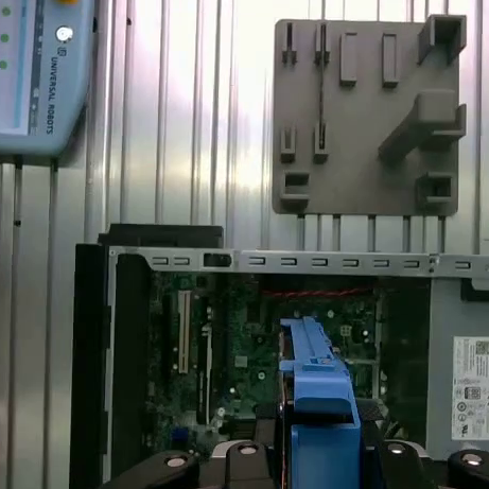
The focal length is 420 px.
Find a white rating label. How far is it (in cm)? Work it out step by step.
Pixel: (482, 357)
Edges: (479, 440), (481, 338)
Apparent span = √((481 − 479)² + (440 − 338)²) = 102 px
Actual span ≈ 7.7 cm
Distance = focal length × actual span ÷ apparent span = 420 × 7.7 ÷ 102 = 31.7 cm
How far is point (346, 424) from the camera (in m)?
0.13
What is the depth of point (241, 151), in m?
0.47
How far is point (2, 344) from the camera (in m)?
0.47
